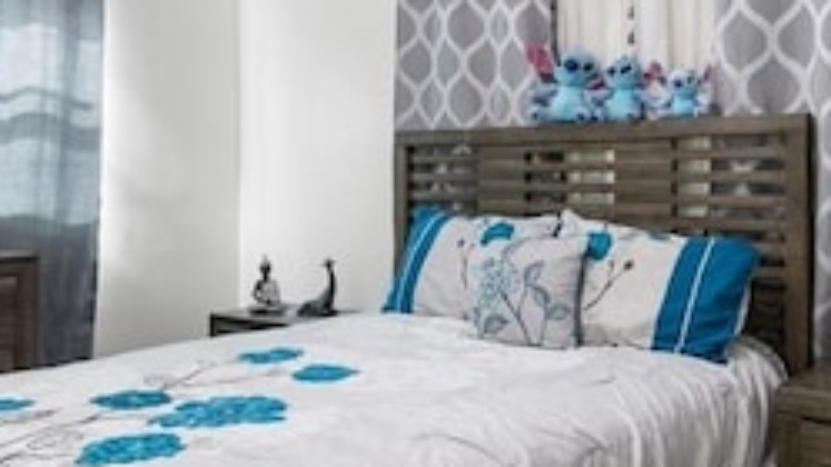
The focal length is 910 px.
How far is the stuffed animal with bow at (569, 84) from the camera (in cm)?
310.2
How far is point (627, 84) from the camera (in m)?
2.986
